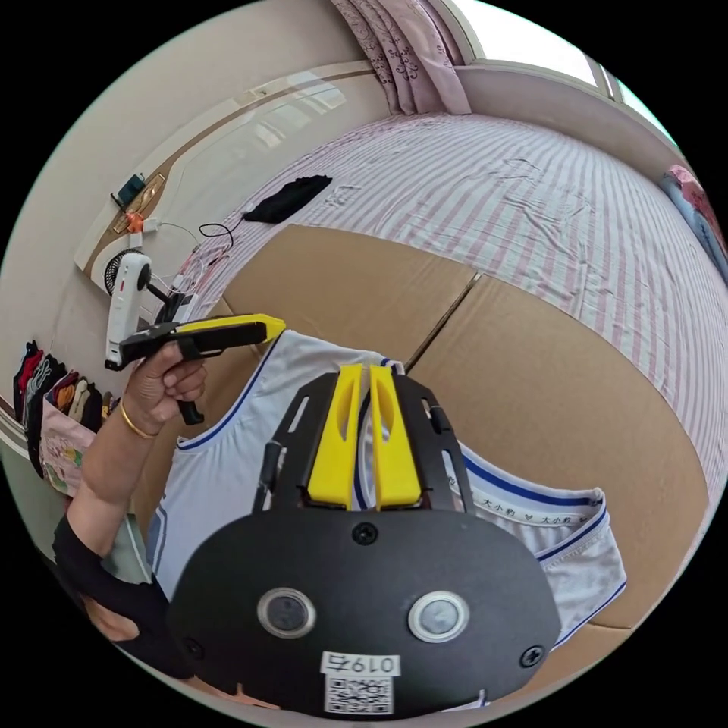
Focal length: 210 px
what is distance of the surface at (513, 234) to the camera
Report lengths in m.
0.314
What distance separates the surface at (402, 481) from the camera? Report lengths in m.
0.063
Say the depth of the surface at (323, 296). Report lengths in m.
0.354
